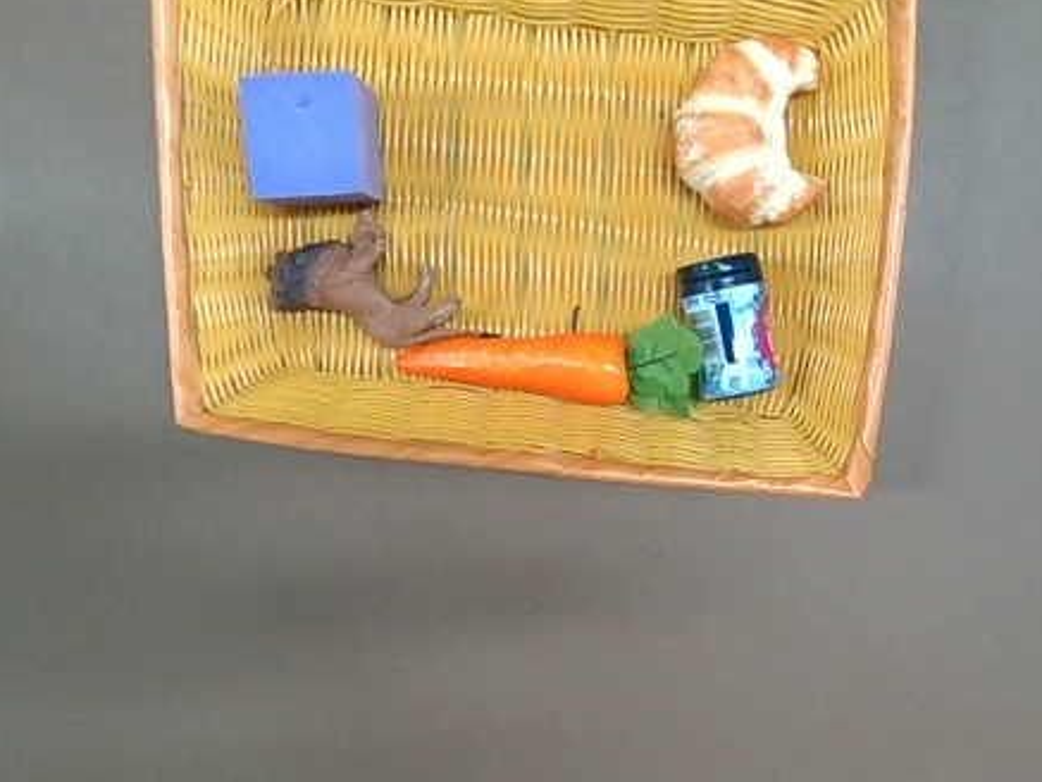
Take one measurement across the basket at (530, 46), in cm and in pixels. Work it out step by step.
Physical size ≈ 39.1 cm
Edges: (161, 165), (903, 221)
Size in the image = √((903 - 161)² + (221 - 165)²) = 744 px
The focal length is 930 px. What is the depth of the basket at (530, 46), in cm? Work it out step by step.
Depth = focal length · physical size / size in the image = 930 · 39.1 / 744 = 48.9 cm
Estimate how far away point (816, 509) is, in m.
0.582
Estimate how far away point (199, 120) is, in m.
0.489
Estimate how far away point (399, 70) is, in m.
0.535
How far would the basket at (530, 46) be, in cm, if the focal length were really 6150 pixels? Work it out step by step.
Depth = focal length · physical size / size in the image = 6150 · 39.1 / 744 = 323.2 cm
